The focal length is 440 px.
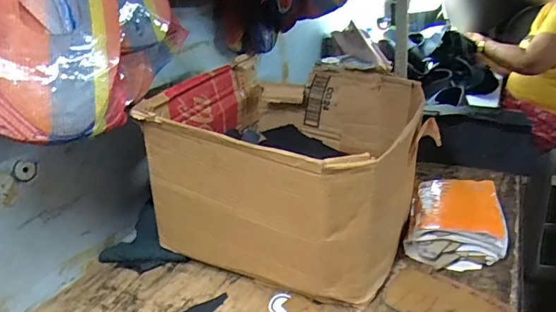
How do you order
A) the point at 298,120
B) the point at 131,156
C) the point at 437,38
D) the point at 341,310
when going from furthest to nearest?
the point at 437,38
the point at 298,120
the point at 131,156
the point at 341,310

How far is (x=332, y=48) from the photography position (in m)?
1.53

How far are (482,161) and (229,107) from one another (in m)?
0.61

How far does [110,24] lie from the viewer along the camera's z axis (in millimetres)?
537

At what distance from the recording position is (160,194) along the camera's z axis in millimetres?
652

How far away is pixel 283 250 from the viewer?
56.5 cm

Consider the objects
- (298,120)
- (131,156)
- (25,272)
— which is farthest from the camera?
(298,120)

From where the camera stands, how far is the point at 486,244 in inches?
24.70

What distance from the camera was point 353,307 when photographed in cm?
57.7

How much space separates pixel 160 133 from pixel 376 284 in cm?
35.4

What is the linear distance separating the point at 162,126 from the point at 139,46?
137 millimetres

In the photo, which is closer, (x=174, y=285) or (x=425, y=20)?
(x=174, y=285)

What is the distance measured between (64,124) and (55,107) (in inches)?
0.81

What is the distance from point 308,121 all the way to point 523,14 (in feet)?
4.32

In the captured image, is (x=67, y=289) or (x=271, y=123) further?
(x=271, y=123)

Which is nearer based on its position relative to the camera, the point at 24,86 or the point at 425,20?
the point at 24,86

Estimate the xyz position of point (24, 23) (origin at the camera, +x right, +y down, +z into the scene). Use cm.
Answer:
(-25.9, -13.5, 46.1)

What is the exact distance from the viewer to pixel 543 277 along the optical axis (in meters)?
1.69

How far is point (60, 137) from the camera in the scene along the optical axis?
1.597ft

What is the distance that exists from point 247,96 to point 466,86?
39.98 inches

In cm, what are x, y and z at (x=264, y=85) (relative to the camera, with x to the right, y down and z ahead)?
(-2.6, -13.8, 86.5)

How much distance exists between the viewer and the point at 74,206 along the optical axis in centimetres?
69.2

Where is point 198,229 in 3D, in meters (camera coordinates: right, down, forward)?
(-0.113, 0.106, 0.636)
